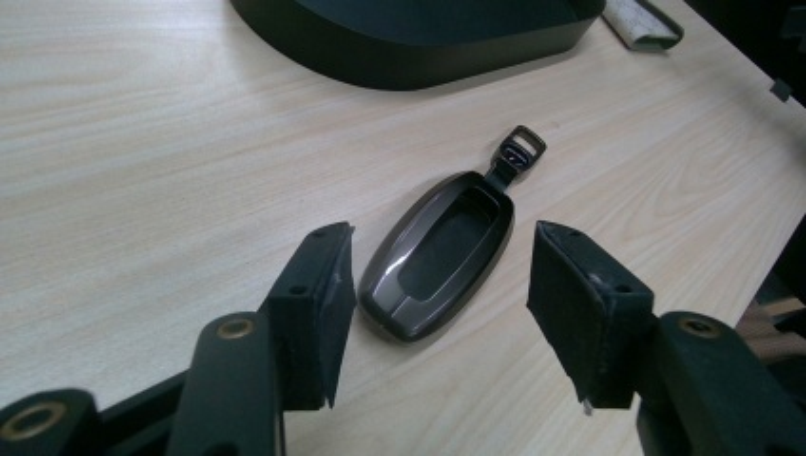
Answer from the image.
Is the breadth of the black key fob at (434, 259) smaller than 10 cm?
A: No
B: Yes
B
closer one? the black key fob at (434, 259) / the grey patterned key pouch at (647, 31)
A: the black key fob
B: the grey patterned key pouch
A
